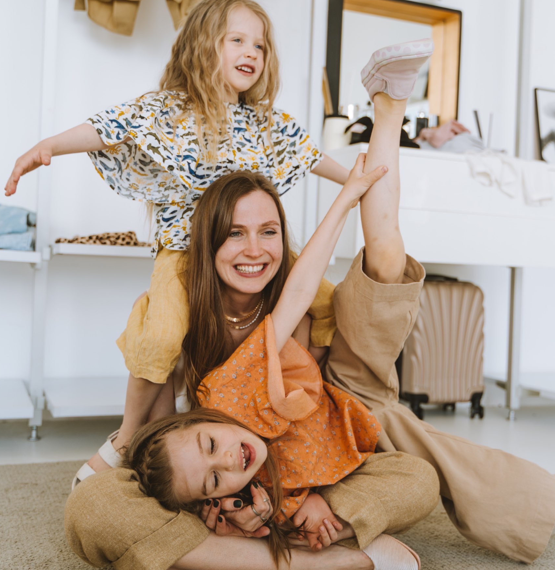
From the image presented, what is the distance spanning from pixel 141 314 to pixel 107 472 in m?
0.35

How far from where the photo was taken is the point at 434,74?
2.55 m

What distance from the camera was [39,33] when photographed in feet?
6.65

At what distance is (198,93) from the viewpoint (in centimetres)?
139

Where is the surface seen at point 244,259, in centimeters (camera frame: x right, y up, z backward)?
(-6, 4, -114)

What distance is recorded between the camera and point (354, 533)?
3.24 ft

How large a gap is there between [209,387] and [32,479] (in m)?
0.66

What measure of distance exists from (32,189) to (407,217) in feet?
3.87

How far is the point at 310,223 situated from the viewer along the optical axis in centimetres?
215

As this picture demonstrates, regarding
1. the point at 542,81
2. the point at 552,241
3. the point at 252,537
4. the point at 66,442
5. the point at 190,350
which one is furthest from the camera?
the point at 542,81

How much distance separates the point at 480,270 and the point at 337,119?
0.93m

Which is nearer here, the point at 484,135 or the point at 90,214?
the point at 90,214

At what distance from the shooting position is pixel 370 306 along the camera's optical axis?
3.55ft

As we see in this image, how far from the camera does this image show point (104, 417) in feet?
7.05

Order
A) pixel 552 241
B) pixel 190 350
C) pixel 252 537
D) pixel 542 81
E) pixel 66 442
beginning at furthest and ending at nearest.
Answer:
pixel 542 81 > pixel 552 241 > pixel 66 442 > pixel 190 350 > pixel 252 537

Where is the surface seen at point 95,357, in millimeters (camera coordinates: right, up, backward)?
(-600, -238, -2147)

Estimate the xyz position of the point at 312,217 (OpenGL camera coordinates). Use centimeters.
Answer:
(12, 22, -216)

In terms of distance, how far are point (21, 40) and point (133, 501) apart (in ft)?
5.40

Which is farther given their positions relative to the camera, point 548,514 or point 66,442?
point 66,442

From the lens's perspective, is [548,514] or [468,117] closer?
[548,514]

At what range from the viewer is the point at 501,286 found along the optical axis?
8.78ft

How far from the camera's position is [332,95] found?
2.35m

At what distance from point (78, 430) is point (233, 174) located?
3.71ft
